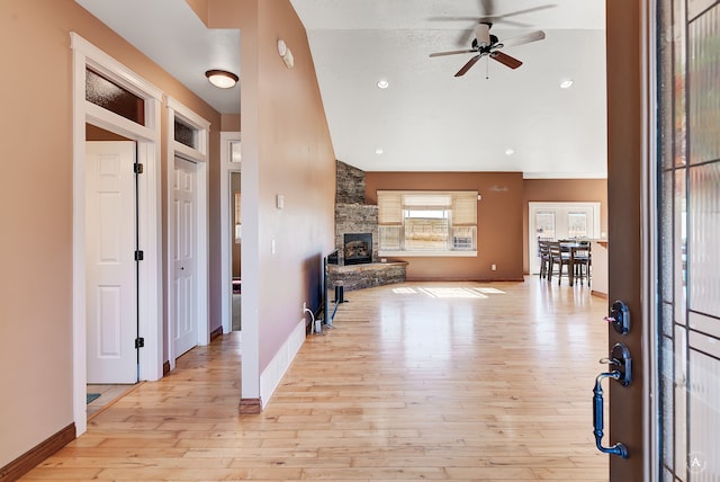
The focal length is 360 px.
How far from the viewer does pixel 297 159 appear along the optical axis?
12.7 feet

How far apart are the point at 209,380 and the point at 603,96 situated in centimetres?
677

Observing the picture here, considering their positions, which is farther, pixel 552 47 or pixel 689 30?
pixel 552 47

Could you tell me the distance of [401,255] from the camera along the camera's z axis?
9031mm

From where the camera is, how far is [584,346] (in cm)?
388

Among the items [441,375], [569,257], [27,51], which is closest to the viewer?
[27,51]

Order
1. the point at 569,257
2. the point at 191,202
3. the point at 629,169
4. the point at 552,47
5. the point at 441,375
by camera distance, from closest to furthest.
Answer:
the point at 629,169
the point at 441,375
the point at 191,202
the point at 552,47
the point at 569,257

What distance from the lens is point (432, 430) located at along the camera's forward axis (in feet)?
7.45

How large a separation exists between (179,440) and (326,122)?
5487 millimetres

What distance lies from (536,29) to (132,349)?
5.36 m

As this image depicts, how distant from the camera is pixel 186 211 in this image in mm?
3648

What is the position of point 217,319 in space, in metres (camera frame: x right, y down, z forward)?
(-1.67, 0.92, 4.28)

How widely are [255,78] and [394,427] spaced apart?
8.04ft

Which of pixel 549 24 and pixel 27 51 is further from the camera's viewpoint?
pixel 549 24

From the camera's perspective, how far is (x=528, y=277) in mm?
9320

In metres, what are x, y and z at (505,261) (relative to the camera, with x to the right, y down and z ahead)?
(3.60, 0.51, 9.00)

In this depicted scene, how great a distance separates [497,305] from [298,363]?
3.78 m

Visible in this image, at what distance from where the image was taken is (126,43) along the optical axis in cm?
264

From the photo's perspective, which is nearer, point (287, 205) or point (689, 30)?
point (689, 30)

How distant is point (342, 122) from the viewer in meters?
6.61

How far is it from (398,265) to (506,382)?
5.54 meters

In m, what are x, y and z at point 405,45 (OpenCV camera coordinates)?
(0.60, -2.55, 4.76)

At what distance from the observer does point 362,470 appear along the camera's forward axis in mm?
1901
